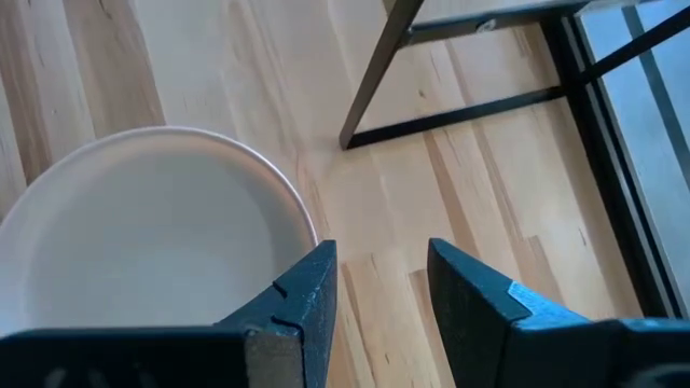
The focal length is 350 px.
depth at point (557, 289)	0.278 m
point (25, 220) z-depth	0.212 m
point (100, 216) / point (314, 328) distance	0.220 m
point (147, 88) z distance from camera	0.239 m
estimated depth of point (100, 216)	0.223 m
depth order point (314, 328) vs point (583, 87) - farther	Point (583, 87)
